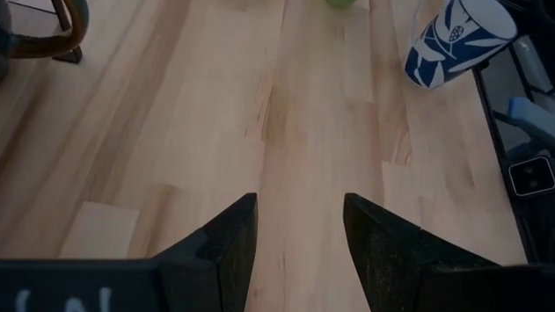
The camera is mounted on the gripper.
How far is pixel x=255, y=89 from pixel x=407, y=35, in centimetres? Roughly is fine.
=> 30 centimetres
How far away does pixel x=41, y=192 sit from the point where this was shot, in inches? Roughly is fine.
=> 8 inches
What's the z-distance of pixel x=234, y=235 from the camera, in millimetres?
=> 71 millimetres
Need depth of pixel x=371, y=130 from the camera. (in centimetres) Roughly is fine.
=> 35 centimetres
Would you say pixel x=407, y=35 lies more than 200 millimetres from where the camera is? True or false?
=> true
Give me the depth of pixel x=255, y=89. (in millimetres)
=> 315 millimetres
